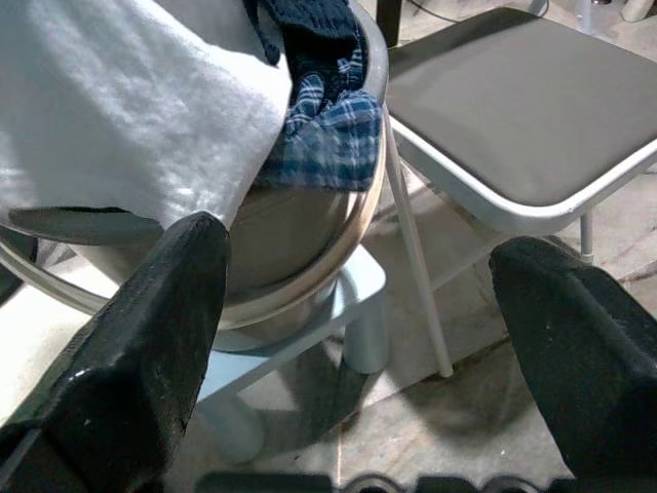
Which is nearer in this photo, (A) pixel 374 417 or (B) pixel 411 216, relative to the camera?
(B) pixel 411 216

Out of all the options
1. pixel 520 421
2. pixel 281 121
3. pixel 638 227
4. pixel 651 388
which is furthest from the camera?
pixel 638 227

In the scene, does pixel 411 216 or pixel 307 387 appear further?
pixel 307 387

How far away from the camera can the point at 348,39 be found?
29.1 centimetres

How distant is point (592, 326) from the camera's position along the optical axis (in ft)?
0.219

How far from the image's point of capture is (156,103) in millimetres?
169

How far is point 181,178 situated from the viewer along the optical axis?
17.8cm

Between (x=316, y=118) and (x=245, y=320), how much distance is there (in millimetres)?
173

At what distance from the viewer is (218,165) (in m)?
0.178

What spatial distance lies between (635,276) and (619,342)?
0.986 metres

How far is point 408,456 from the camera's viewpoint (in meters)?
0.692

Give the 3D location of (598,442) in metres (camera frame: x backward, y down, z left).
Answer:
(-0.067, 0.032, -0.044)

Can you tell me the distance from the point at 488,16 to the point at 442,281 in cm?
45.2

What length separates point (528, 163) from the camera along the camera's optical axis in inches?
18.70

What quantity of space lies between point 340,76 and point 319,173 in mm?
92

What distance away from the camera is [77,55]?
15.5 centimetres

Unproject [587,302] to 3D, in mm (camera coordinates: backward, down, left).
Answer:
(-70, 10, -44)

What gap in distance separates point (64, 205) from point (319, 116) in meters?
0.147

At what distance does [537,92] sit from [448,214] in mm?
414

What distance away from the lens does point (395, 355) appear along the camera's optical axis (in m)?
0.789

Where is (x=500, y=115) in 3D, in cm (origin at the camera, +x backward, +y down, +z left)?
(-52.8, -16.3, -22.0)

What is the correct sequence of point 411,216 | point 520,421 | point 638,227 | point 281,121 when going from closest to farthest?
point 281,121 < point 411,216 < point 520,421 < point 638,227

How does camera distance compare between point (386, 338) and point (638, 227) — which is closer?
point (386, 338)
